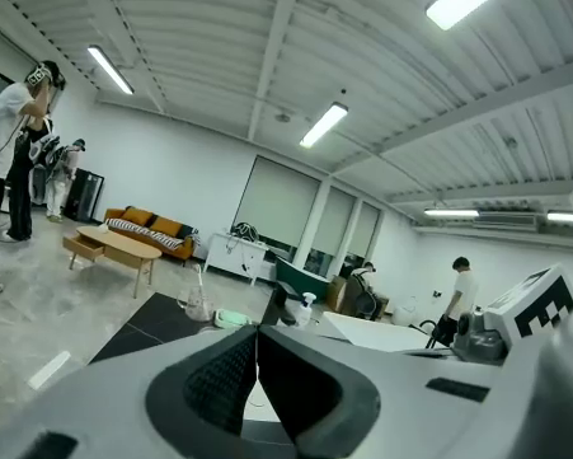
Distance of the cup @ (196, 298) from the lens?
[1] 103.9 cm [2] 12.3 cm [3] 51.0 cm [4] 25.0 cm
[3] 51.0 cm
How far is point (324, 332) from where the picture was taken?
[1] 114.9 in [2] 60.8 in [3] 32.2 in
[2] 60.8 in
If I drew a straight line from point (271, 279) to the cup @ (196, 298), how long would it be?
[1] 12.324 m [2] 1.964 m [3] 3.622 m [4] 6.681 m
[3] 3.622 m
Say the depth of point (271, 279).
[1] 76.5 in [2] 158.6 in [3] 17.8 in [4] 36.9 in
[2] 158.6 in
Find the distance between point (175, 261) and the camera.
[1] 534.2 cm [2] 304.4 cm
[2] 304.4 cm
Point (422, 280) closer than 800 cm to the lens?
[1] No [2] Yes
[2] Yes
